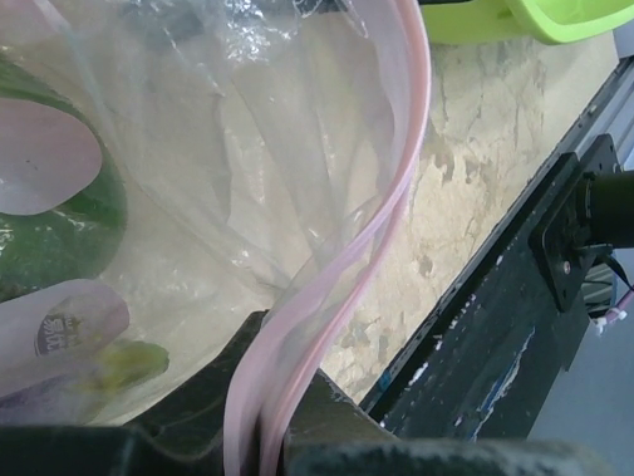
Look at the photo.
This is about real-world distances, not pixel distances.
<question>Next, the distance between the point at (244, 433) and the point at (196, 64). A rough figure will do.</question>
<answer>About 153 mm.</answer>
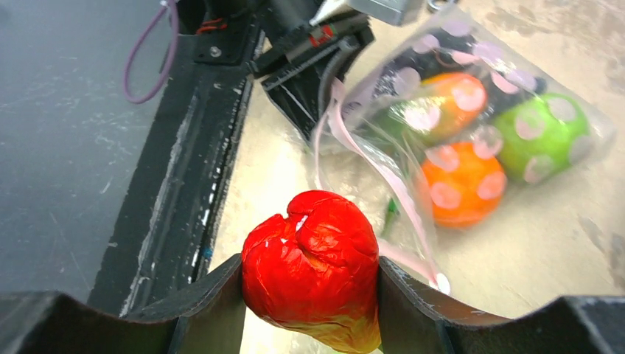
<question>Next, the distance between the point at (573, 127) and the point at (522, 166). A rough figure will do.</question>
<answer>About 51 mm.</answer>
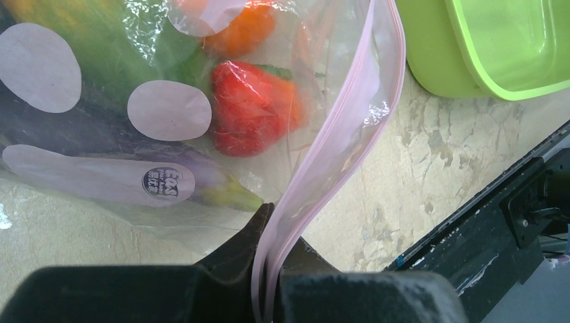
<question>Next, the distance between the point at (534, 87) and the point at (394, 173). A rough figure will do.</question>
<answer>About 157 mm.</answer>
